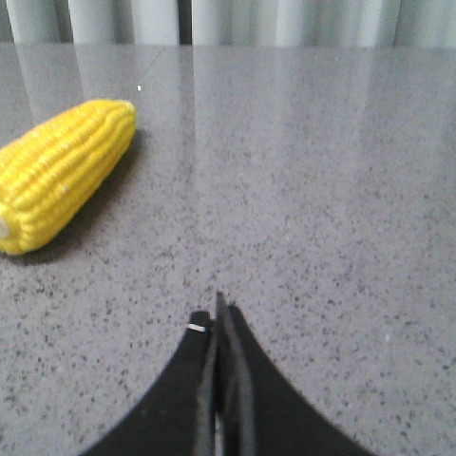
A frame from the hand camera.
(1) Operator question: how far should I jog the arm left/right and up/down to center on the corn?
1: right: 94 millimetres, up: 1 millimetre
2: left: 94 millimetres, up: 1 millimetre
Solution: 2
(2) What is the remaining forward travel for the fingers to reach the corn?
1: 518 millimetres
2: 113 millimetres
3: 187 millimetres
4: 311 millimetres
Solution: 2
